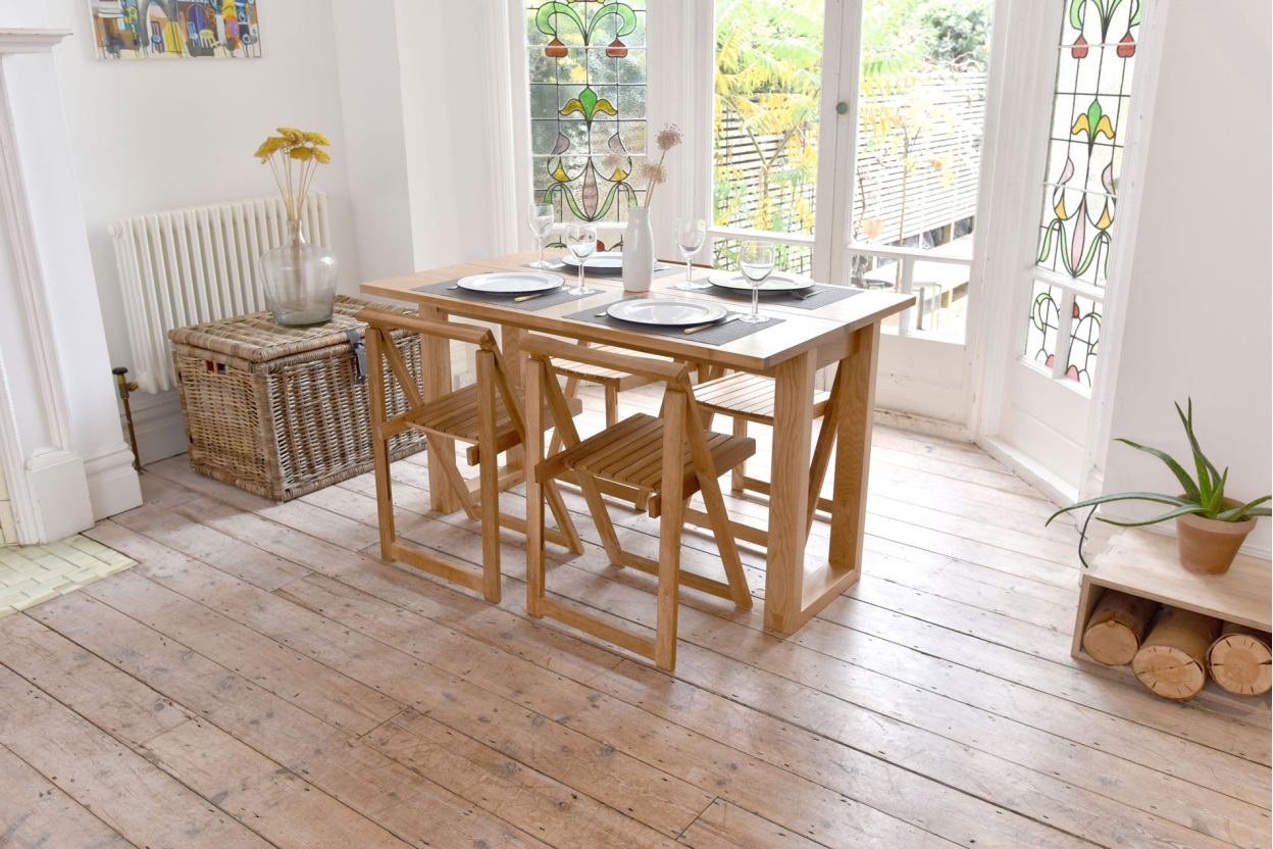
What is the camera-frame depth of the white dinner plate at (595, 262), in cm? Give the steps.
Edges: (560, 260), (622, 262)
Real size across the line of sight ≈ 19.7 cm
Apparent size = √((622 - 560)² + (262 - 260)²) = 62 px
Focal length ≈ 1030 px
Distance = focal length · real size / apparent size = 1030 · 19.7 / 62 = 327.3 cm
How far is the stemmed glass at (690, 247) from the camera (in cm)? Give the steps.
Edges: (692, 219), (690, 290)
Real size across the line of sight ≈ 19.7 cm
Apparent size = √((692 - 690)² + (290 - 219)²) = 71 px
Distance = focal length · real size / apparent size = 1030 · 19.7 / 71 = 285.8 cm
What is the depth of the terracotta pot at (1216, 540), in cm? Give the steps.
Edges: (1175, 522), (1256, 522)
Real size across the line of sight ≈ 18.9 cm
Apparent size = 1256 - 1175 = 81 px
Distance = focal length · real size / apparent size = 1030 · 18.9 / 81 = 240.3 cm
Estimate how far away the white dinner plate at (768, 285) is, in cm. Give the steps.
Edges: (708, 280), (814, 282)
Real size across the line of sight ≈ 30.8 cm
Apparent size = √((814 - 708)² + (282 - 280)²) = 106 px
Distance = focal length · real size / apparent size = 1030 · 30.8 / 106 = 299.3 cm
